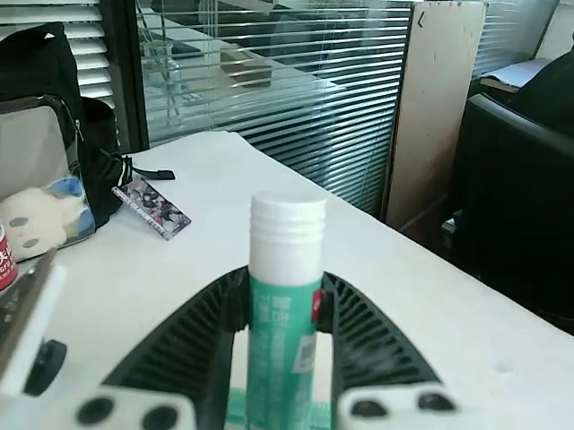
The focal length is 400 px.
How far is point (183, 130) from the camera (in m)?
0.813
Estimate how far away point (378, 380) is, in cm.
8.4
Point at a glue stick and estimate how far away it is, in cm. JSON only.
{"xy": [285, 296], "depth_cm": 12.3}
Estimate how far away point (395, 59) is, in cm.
125.6
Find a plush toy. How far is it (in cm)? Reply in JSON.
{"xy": [40, 219], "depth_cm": 43.5}
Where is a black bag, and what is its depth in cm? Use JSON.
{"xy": [54, 99], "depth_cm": 41.9}
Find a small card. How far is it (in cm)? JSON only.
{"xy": [151, 206], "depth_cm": 51.1}
